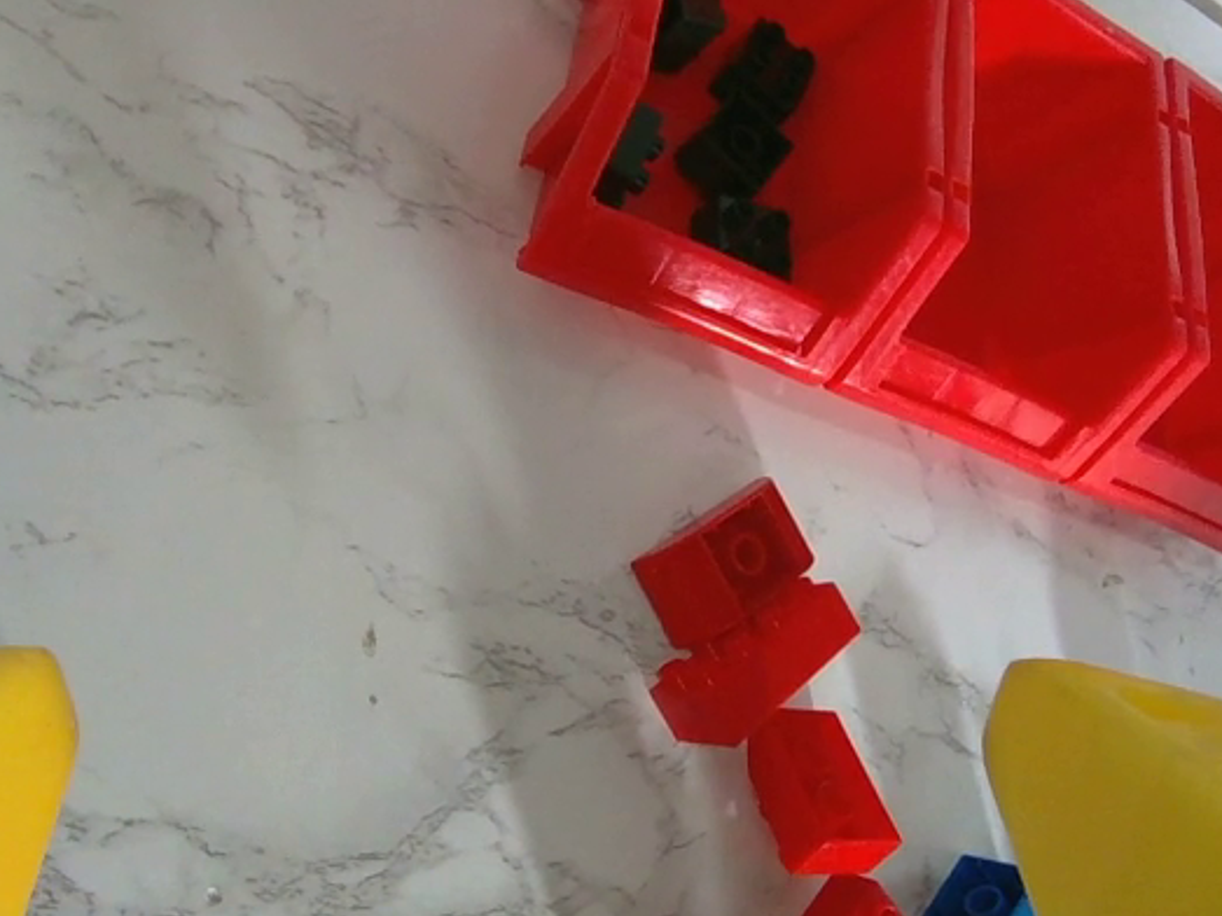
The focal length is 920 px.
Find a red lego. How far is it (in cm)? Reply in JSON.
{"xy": [828, 816], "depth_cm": 27.9}
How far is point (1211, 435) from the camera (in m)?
0.42
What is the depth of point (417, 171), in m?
0.31
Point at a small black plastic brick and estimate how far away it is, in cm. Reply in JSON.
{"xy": [692, 22], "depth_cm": 33.3}
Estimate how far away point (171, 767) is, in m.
0.23
